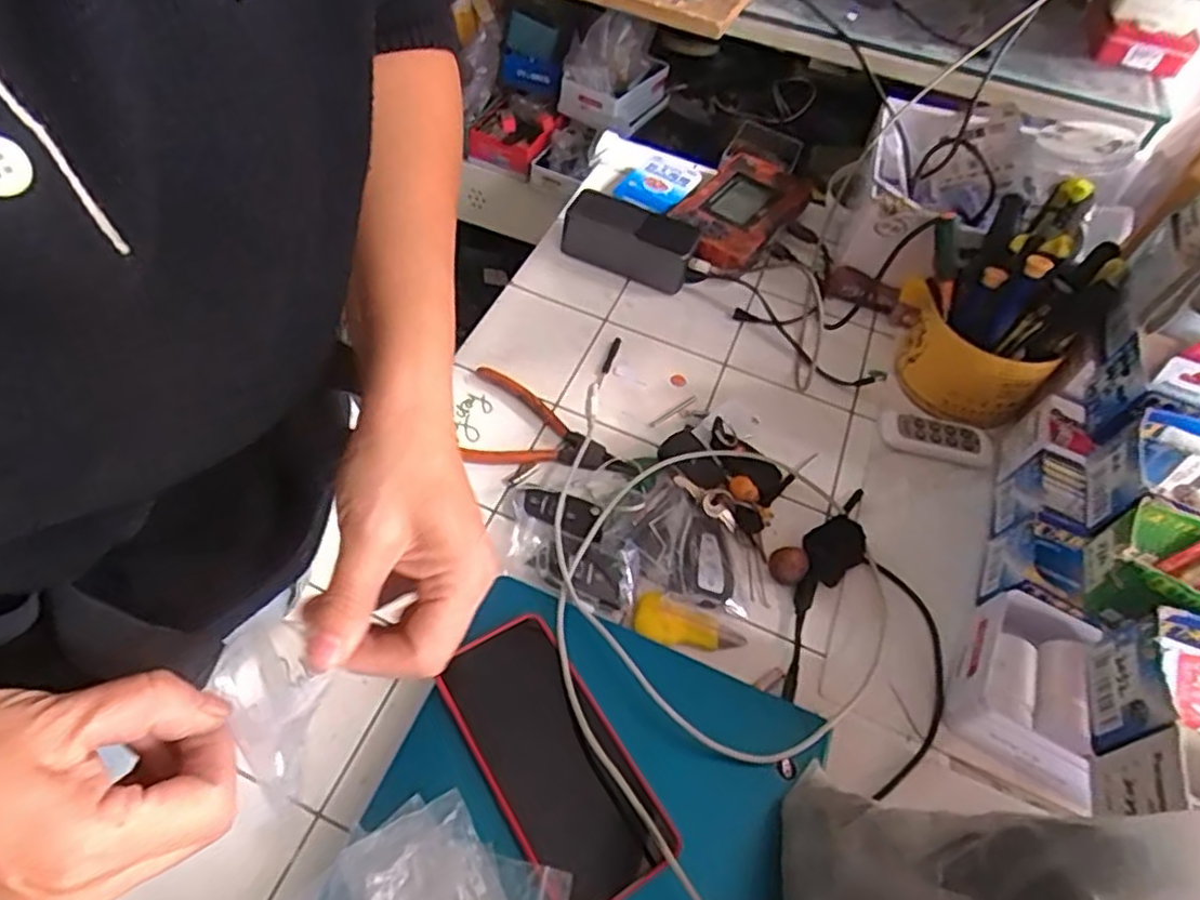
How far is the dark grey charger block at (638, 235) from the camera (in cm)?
73.5
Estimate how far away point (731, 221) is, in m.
0.768
